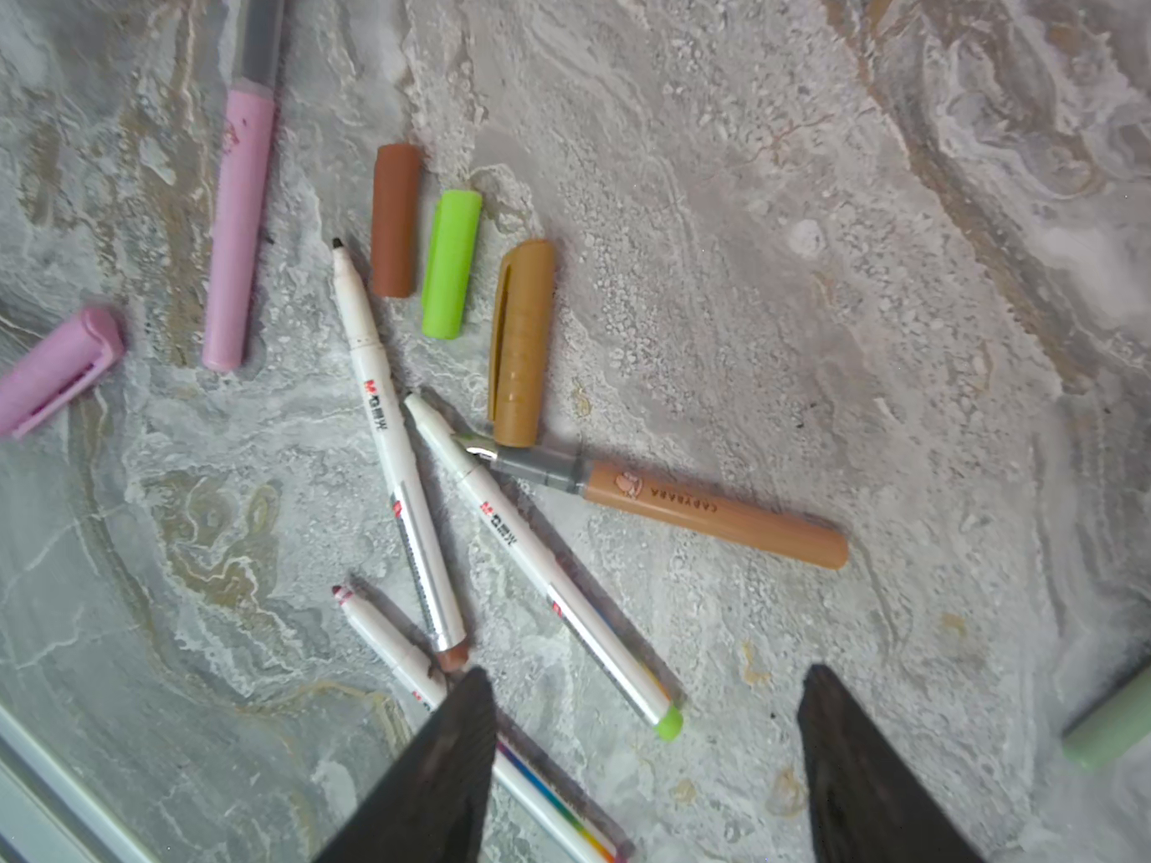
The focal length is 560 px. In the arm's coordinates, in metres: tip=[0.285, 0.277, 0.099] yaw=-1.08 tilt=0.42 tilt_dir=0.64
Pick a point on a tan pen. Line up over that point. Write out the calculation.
Tan pen: at (704, 514)
Going straight down, the gripper lands at: (659, 535)
Offset right in the image ≈ 0.014 m
Offset up in the image ≈ 0.009 m
Image right, in the arm's axes = (cos(yaw), sin(yaw)) = (cos(-1.08), sin(-1.08)) = (0.471, -0.882)
Image up, in the arm's axes = (-sin(yaw), cos(yaw)) = (0.882, 0.471)
Move = offset right · image right + offset up · image up = 0.014 · (0.471, -0.882) + 0.009 · (0.882, 0.471) = (0.015, -0.008) m
Goal = tip + move = (0.285, 0.277) + (0.015, -0.008) = (0.300, 0.269) m
Distance to move = √(0.015² + (-0.008)²) = 0.017 m
Lined up to begin with (within 0.02 m)? 0.017 < 0.02, so yes
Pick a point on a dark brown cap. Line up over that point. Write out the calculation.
Dark brown cap: at (394, 222)
Going straight down, the gripper lands at: (659, 535)
Offset right in the image ≈ -0.080 m
Offset up in the image ≈ 0.089 m
Image right, in the arm's axes = (cos(yaw), sin(yaw)) = (cos(-1.08), sin(-1.08)) = (0.471, -0.882)
Image up, in the arm's axes = (-sin(yaw), cos(yaw)) = (0.882, 0.471)
Move = offset right · image right + offset up · image up = -0.080 · (0.471, -0.882) + 0.089 · (0.882, 0.471) = (0.041, 0.112) m
Goal = tip + move = (0.285, 0.277) + (0.041, 0.112) = (0.326, 0.389) m
Distance to move = √(0.041² + 0.112²) = 0.119 m
Lined up to begin with (within 0.02 m)? 0.119 ≥ 0.02, so no
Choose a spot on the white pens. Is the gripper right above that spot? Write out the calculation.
White pens: at (401, 453)
Going straight down, the gripper lands at: (659, 535)
Offset right in the image ≈ -0.080 m
Offset up in the image ≈ 0.024 m
Image right, in the arm's axes = (cos(yaw), sin(yaw)) = (cos(-1.08), sin(-1.08)) = (0.471, -0.882)
Image up, in the arm's axes = (-sin(yaw), cos(yaw)) = (0.882, 0.471)
Move = offset right · image right + offset up · image up = -0.080 · (0.471, -0.882) + 0.024 · (0.882, 0.471) = (-0.017, 0.082) m
Goal = tip + move = (0.285, 0.277) + (-0.017, 0.082) = (0.268, 0.359) m
Distance to move = √((-0.017)² + 0.082²) = 0.084 m
Lined up (within 0.02 m)? 0.084 ≥ 0.02, so no
